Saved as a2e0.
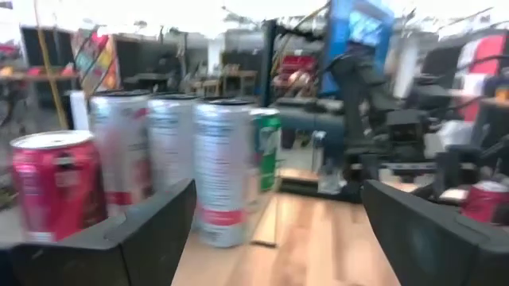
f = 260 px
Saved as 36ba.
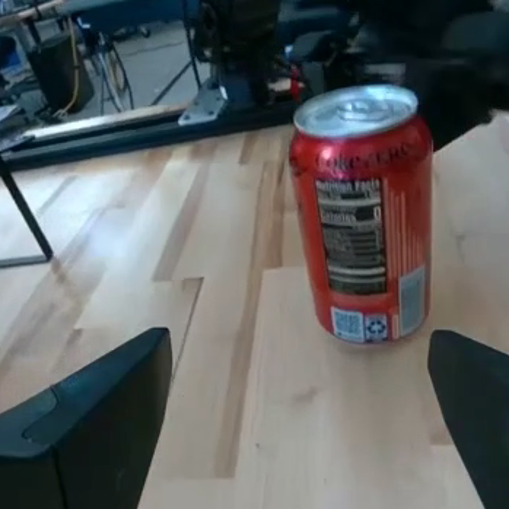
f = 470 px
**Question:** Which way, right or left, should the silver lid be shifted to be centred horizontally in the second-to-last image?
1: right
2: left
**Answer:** 1

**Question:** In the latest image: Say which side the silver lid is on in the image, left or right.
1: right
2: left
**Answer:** 1

